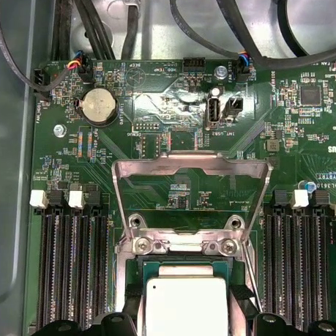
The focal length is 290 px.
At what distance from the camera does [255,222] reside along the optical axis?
162mm

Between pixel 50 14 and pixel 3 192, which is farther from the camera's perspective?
pixel 50 14

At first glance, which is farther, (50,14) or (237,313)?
(50,14)

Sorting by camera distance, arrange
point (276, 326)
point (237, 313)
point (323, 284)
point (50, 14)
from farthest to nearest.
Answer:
point (50, 14)
point (323, 284)
point (237, 313)
point (276, 326)

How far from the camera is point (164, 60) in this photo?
0.174 metres

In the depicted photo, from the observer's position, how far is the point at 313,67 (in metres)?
0.171

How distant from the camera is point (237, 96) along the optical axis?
0.170 m

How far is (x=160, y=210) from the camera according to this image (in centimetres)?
16.4

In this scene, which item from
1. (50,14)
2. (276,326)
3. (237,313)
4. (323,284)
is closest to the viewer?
(276,326)

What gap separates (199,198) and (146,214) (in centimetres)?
3.1

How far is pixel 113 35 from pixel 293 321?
0.204 m

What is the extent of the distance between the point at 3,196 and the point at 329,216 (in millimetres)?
170

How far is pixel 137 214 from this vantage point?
0.535 ft

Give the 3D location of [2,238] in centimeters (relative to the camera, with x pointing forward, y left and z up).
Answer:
(14.5, 8.4, -3.6)

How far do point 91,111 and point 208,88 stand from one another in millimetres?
69

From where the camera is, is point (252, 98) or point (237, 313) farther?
point (252, 98)

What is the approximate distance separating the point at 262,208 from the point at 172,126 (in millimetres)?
69

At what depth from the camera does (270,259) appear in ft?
0.514

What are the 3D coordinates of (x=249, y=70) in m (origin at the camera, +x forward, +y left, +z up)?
(0.159, -0.045, 0.054)

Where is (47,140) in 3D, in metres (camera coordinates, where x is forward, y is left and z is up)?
(0.170, 0.071, 0.016)

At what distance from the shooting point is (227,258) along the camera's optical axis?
0.153m

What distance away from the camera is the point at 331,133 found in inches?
6.53

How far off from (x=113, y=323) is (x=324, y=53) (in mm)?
173
